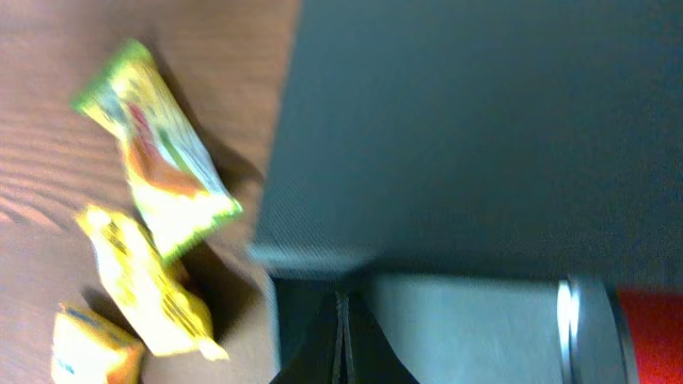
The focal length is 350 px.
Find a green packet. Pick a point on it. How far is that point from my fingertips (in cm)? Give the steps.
Where the fingertips would meet: at (337, 317), depth ≈ 9.5 cm
Green packet: at (186, 203), depth ≈ 17.4 cm
Forward = object depth - fingertip depth = 17.4 - 9.5 = 7.9 cm
Right of the fingertips ≈ -7.6 cm
Down from the fingertips ≈ -2.8 cm
Straight-line distance = √(forward² + right² + down²) = √(7.9² + (-7.6)² + (-2.8)²) = 11.3 cm
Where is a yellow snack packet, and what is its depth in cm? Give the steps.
Pixel: (167, 314)
Edge pixels: (88, 206), (194, 350)
Span in pixels = √((194 - 88)² + (350 - 206)²) = 179 px
Real span ≈ 10.2 cm
Depth = focal length · real span / span in pixels = 350 · 10.2 / 179 = 19.9 cm
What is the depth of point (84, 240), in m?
0.25
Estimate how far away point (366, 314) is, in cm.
7.7
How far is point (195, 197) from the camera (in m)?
0.17
